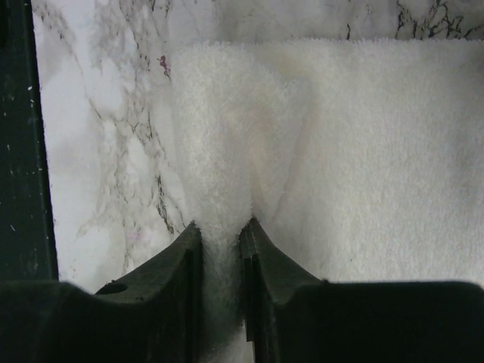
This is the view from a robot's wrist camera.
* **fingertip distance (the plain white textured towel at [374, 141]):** 8 cm
